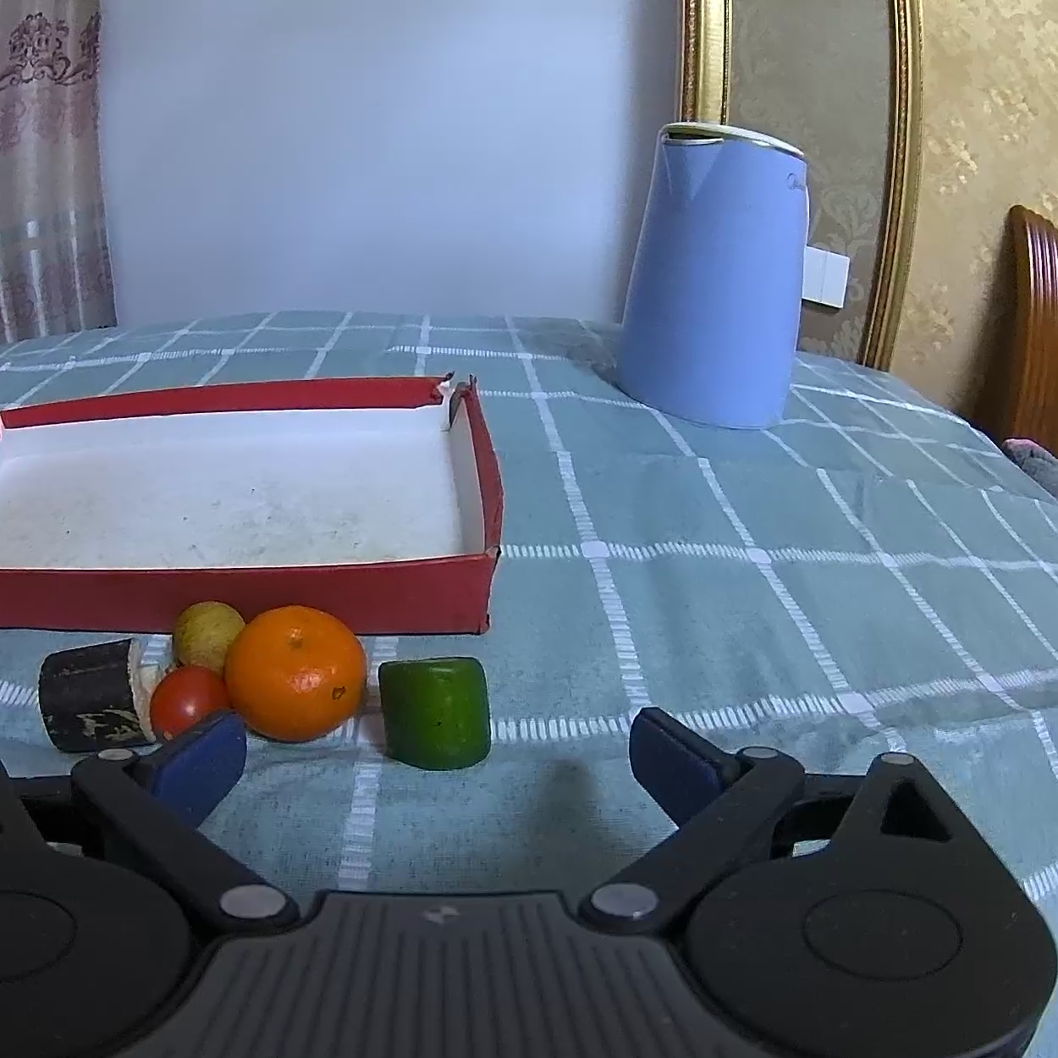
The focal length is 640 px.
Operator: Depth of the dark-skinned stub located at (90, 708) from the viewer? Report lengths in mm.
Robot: The dark-skinned stub located at (90, 708) has a depth from the camera of 168 mm.
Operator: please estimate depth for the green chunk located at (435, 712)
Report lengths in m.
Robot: Seen from the camera, the green chunk located at (435, 712) lies at a depth of 0.173 m.
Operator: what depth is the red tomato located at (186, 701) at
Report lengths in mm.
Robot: The distance between the lens and the red tomato located at (186, 701) is 180 mm.
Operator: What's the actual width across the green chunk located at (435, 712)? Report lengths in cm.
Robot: The real width of the green chunk located at (435, 712) is roughly 3.1 cm.
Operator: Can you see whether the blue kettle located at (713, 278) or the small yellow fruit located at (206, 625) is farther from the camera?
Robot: Given the blue kettle located at (713, 278) and the small yellow fruit located at (206, 625), the farther one from the lens is the blue kettle.
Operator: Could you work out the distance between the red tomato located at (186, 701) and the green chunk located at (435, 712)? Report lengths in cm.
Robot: The distance from the red tomato located at (186, 701) to the green chunk located at (435, 712) is 7.7 cm.
